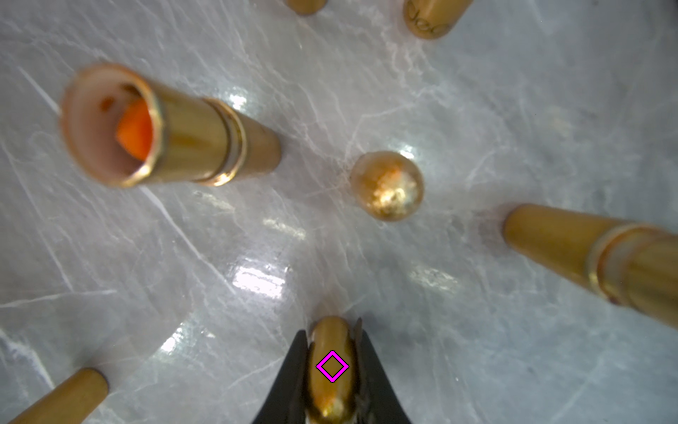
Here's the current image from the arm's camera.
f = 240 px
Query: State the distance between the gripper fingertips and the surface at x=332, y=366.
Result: 1.7 cm
